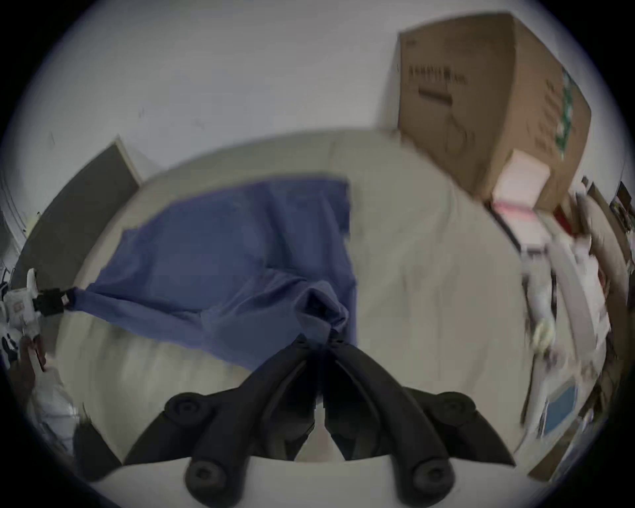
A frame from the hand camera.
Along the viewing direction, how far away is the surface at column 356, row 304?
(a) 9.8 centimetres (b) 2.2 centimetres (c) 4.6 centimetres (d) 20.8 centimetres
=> d
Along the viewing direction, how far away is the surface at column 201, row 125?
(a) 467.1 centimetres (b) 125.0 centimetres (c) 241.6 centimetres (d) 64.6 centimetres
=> d
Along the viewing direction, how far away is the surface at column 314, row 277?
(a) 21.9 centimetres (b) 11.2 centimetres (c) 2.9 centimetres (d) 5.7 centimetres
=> a
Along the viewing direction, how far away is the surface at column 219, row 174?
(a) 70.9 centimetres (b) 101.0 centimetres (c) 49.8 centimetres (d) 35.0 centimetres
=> c
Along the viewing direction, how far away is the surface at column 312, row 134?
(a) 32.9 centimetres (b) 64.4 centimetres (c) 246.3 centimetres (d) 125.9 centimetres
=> b
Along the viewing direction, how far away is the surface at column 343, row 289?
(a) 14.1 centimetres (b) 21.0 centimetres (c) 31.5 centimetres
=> b
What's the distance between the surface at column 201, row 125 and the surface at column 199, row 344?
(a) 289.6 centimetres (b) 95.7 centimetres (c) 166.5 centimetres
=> b
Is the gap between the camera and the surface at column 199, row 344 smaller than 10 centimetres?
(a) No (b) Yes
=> a
